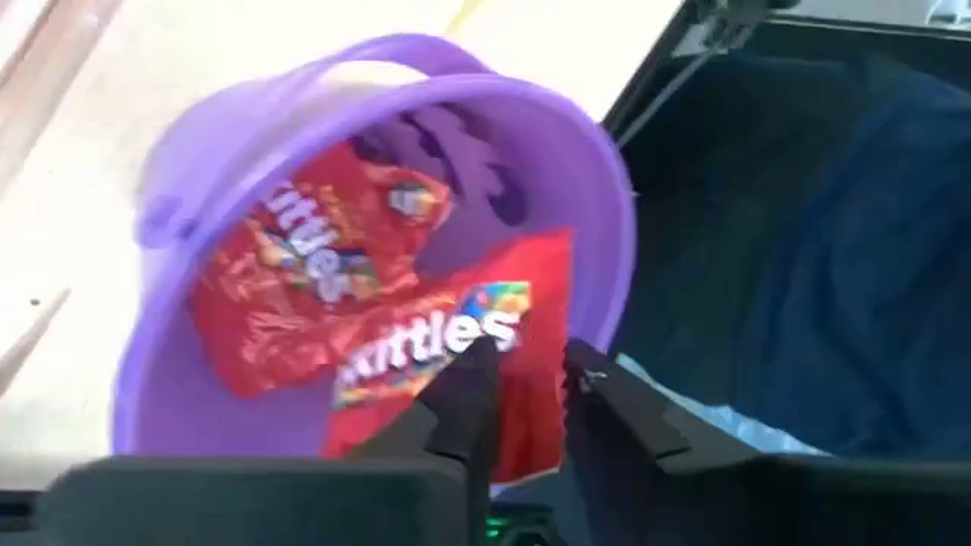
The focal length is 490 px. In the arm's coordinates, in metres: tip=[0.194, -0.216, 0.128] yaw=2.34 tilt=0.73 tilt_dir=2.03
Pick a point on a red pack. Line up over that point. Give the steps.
Red pack: at (501, 301)
Where the gripper would land: (291, 188)
Error right in the image ≈ 0.003 m
Error up in the image ≈ 0.009 m (measured in the arm's xy plane; from this camera angle, the point appears below the landing spot)
Image right, in the arm's axes = (cos(yaw), sin(yaw)) = (cos(2.34), sin(2.34)) = (-0.696, 0.718)
Image up, in the arm's axes = (-sin(yaw), cos(yaw)) = (-0.718, -0.696)
Move = error right × image right + error up × image up = 0.003 × (-0.696, 0.718) + 0.009 × (-0.718, -0.696) = (-0.009, -0.004) m
Goal = tip + move = (0.194, -0.216) + (-0.009, -0.004) = (0.185, -0.220) m
Distance to move = √((-0.009)² + (-0.004)²) = 0.010 m
Lined up before the move (within 0.02 m)? 0.010 < 0.02, so yes
